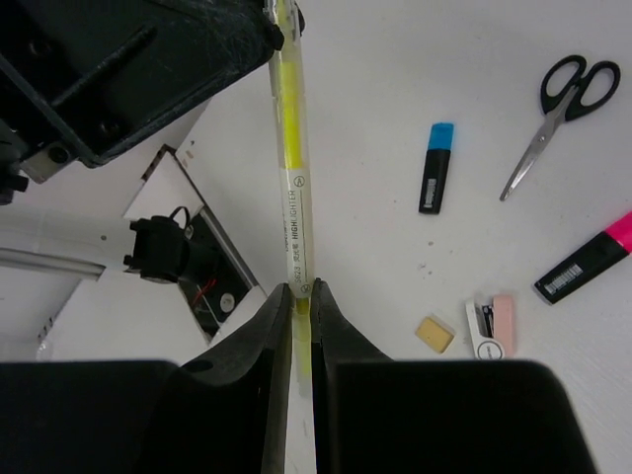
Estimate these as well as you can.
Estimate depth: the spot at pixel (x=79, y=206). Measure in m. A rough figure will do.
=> approximately 0.80 metres
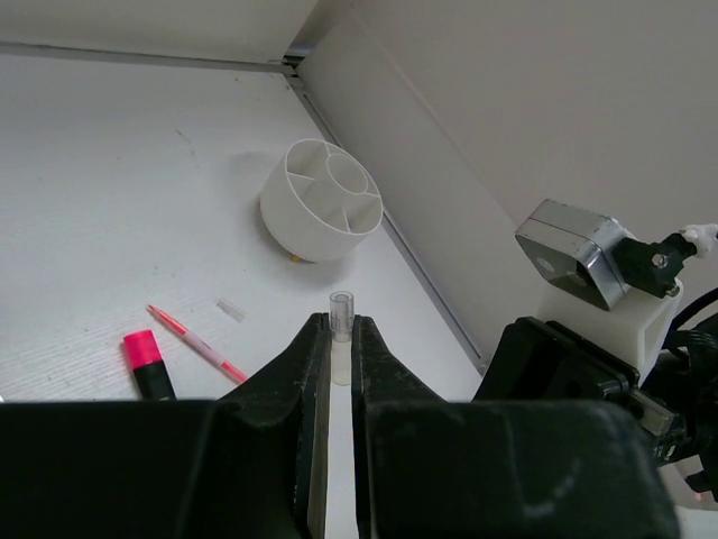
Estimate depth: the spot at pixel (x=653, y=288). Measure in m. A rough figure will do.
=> approximately 0.17 metres
